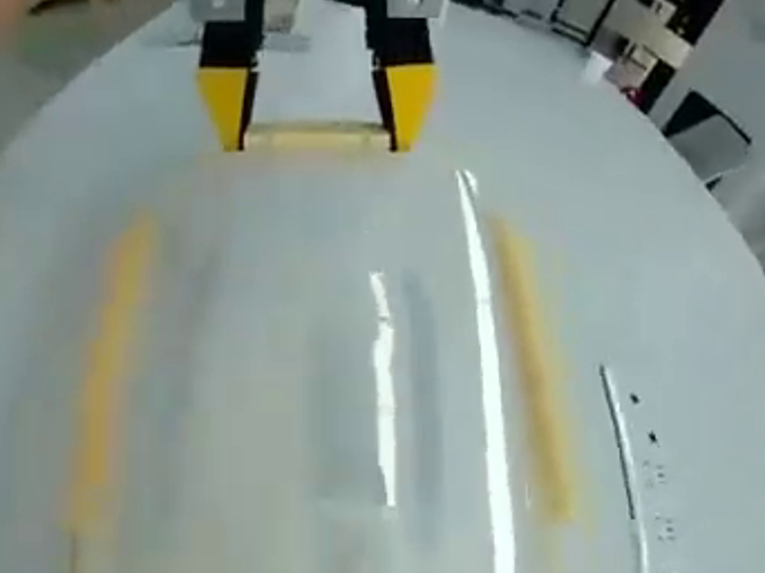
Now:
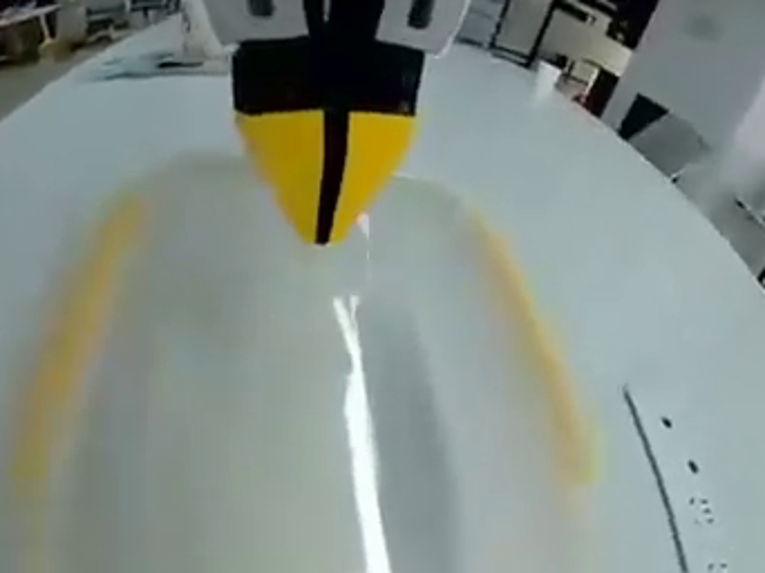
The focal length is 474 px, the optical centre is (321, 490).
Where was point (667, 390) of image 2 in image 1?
[646, 374]
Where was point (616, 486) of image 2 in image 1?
[582, 445]
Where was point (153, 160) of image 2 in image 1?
hidden
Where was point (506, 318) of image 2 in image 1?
[509, 304]
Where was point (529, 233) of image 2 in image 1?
[540, 227]
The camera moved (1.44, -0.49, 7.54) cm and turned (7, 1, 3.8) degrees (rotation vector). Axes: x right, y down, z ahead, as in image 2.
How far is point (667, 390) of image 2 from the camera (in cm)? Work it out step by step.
Match in image 1: (646, 374)
Lens distortion: too large to triangulate
Depth by eye ≈ 26.5 cm
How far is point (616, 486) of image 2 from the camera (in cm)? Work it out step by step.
Match in image 1: (582, 445)
Lens distortion: too large to triangulate
Depth by eye ≈ 21.6 cm
